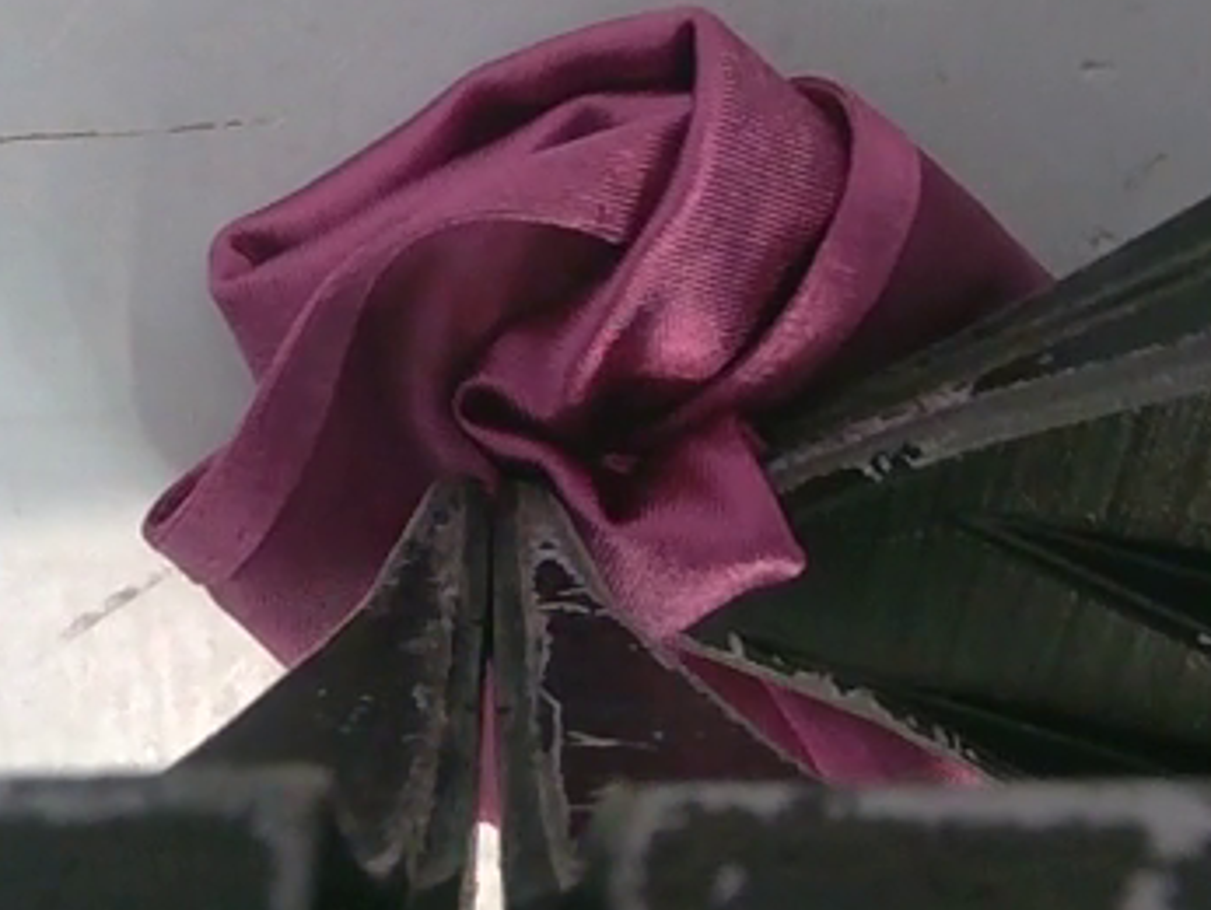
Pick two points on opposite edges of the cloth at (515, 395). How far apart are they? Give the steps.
Actual span ≈ 7.6 cm
Edges: (279, 657), (802, 77)
Apparent span = sqrt((802 - 279)^2 + (657 - 77)^2) = 781 px
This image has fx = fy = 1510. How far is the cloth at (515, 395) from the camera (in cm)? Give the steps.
Depth = focal length * actual span / apparent span = 1510 * 7.6 / 781 = 14.7 cm
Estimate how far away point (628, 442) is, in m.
0.144
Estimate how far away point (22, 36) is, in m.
0.146
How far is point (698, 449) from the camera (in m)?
0.142
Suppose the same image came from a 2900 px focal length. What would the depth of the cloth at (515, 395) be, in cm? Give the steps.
Depth = focal length * actual span / apparent span = 2900 * 7.6 / 781 = 28.2 cm
